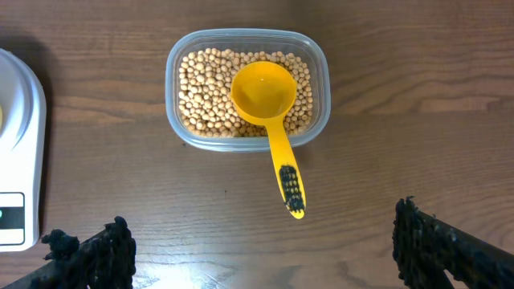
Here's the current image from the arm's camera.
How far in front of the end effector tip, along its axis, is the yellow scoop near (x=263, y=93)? 197 millimetres
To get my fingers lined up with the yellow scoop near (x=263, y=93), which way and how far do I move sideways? Right 7 millimetres
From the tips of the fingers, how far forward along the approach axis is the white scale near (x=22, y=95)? 189 millimetres
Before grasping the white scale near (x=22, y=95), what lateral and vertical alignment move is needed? Left 241 millimetres / up 5 millimetres
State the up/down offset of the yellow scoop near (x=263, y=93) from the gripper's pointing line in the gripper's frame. Up 5 millimetres
